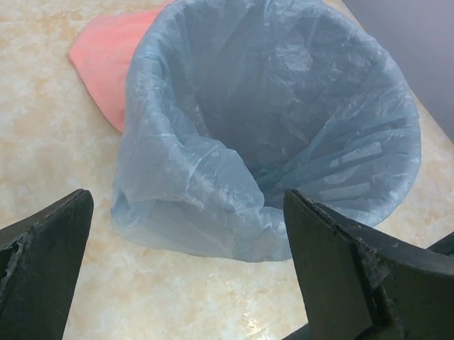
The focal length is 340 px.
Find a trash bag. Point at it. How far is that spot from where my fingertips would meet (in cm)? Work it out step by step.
Where the fingertips would meet: at (186, 197), depth ≈ 14.9 cm
Trash bag: at (271, 108), depth ≈ 42.4 cm
Forward = object depth − fingertip depth = 42.4 − 14.9 = 27.5 cm
Right of the fingertips ≈ 10.7 cm
Down from the fingertips ≈ -7.8 cm
Distance = √(forward² + right² + down²) = √(27.5² + 10.7² + (-7.8)²) = 30.5 cm
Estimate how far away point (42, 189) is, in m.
0.464
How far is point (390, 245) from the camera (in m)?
0.091
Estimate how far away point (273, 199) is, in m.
0.426
